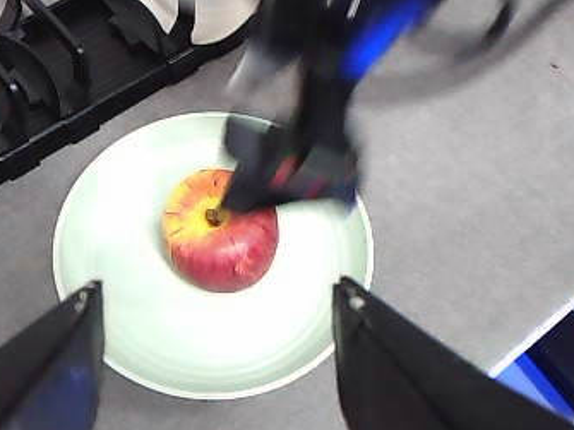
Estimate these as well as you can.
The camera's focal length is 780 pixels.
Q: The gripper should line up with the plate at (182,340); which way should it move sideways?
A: left
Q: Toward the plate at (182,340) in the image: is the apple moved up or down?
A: down
